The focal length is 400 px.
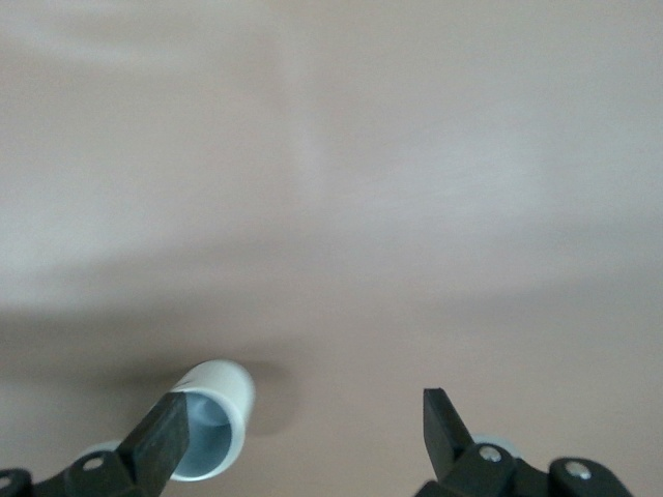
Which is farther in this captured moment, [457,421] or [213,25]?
[213,25]

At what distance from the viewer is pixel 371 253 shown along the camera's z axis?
0.44m

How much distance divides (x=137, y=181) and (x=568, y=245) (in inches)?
18.87

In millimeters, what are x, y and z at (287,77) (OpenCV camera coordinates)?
(-50, -184, 425)

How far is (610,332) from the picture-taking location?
462 mm

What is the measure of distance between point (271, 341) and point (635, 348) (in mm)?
422

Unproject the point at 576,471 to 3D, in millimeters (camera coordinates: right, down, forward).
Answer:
(58, 53, 94)

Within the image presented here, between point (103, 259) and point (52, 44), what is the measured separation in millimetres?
226

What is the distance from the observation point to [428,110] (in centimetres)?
43.6

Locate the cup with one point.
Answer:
(215, 427)

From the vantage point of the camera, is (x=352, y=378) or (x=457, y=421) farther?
(x=352, y=378)

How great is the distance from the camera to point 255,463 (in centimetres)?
44.3

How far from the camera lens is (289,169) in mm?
430

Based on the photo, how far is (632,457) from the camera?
18.55 inches

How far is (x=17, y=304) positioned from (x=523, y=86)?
594mm

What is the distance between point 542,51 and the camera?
1.443ft

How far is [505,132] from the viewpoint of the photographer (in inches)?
17.40
